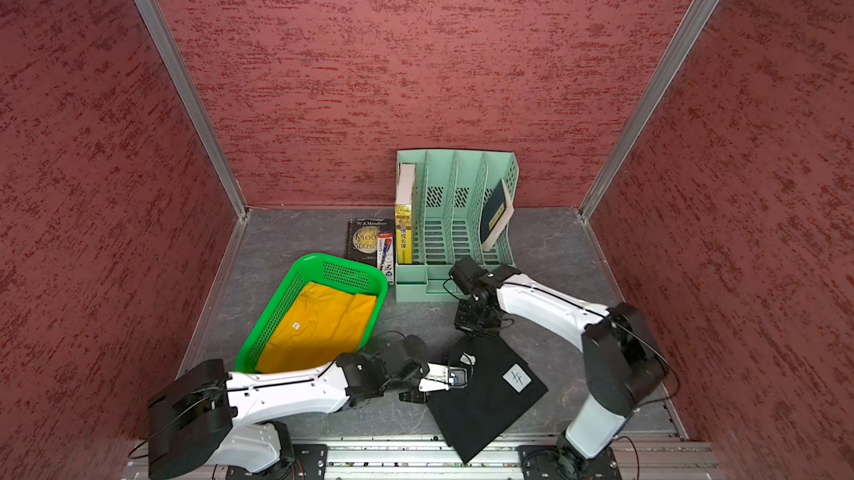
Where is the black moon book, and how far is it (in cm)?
(362, 232), 114.0 cm
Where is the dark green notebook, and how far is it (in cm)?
(495, 213), 104.2 cm
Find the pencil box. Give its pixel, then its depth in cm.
(385, 241), 109.3 cm
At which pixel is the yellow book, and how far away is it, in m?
(404, 202), 0.871 m
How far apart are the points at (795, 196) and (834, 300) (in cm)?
17.8
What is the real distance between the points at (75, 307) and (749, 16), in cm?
135.6
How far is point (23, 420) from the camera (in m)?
0.544
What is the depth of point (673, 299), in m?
0.891
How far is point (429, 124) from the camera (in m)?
1.014
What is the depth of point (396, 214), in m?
0.888
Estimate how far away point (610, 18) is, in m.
0.812
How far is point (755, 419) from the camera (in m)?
0.682
